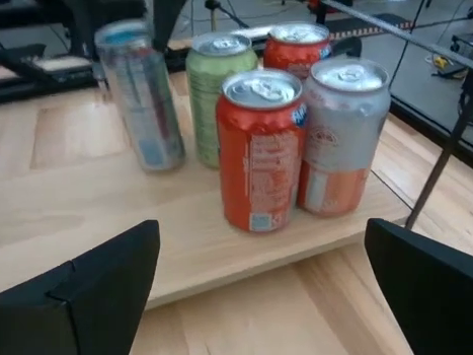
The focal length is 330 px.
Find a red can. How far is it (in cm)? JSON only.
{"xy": [261, 110], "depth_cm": 21.4}
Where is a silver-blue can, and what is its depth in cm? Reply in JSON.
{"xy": [133, 64], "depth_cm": 26.5}
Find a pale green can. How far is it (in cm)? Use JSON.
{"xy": [223, 56], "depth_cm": 27.8}
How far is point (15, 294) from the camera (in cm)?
6.0
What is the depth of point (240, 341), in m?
0.26
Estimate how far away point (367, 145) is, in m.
0.25
